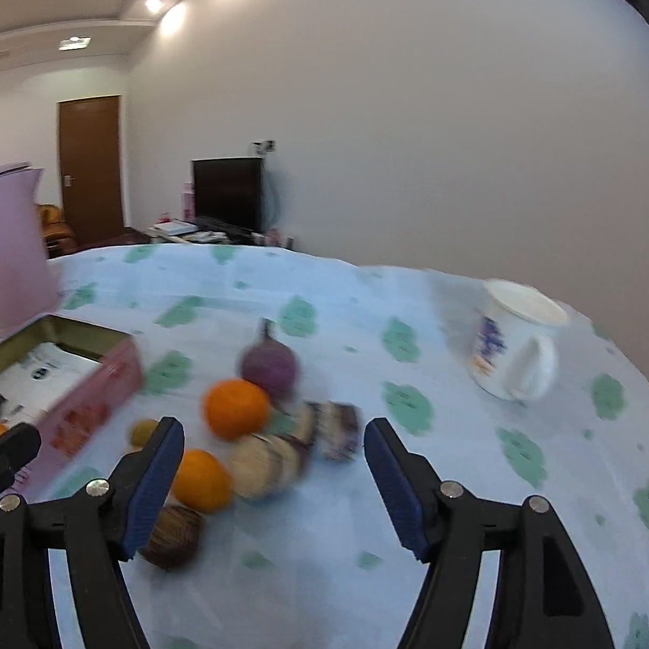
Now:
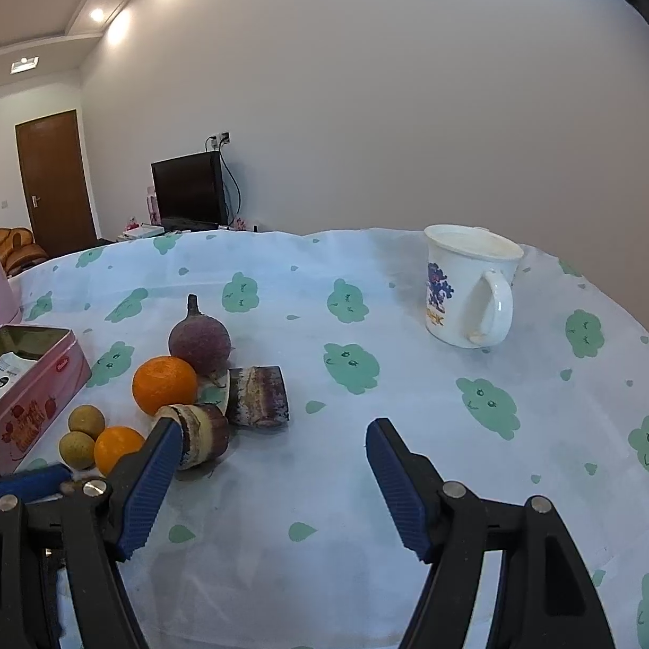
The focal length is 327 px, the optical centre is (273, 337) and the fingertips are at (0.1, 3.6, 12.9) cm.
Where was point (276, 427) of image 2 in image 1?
[345, 462]
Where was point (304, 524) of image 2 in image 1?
[371, 554]
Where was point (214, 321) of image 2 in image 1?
[288, 350]
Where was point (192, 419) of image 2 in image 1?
[283, 453]
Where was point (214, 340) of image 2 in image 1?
[289, 370]
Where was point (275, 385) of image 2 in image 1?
[352, 424]
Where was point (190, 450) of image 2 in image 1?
[275, 481]
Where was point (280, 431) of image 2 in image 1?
[348, 466]
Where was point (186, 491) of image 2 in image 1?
[260, 519]
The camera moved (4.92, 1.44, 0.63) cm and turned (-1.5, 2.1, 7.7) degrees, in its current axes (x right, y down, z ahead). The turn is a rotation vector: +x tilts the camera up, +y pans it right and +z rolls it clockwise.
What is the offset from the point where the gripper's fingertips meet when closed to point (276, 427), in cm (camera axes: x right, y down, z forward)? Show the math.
In image 1: (345, 462)
Lens distortion: too large to triangulate
Depth: about 20.8 cm
Right of the camera: about 0.2 cm
Down from the camera: about 5.9 cm
From the fingertips = (right, down, depth) - fingertips = (0.2, 5.9, 20.8) - (0.1, 3.6, 12.9) = (0.1, 2.3, 7.9) cm
Would the fingertips close on that exact spot? no
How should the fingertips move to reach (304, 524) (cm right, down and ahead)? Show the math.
In image 1: (371, 554)
Lens distortion: too large to triangulate
Depth: about 14.8 cm
Right of the camera: about 1.6 cm
Down from the camera: about 9.6 cm
From the fingertips = (right, down, depth) - fingertips = (1.6, 9.6, 14.8) - (0.1, 3.6, 12.9) = (1.5, 6.0, 1.9) cm
Would the fingertips close on that exact spot? no
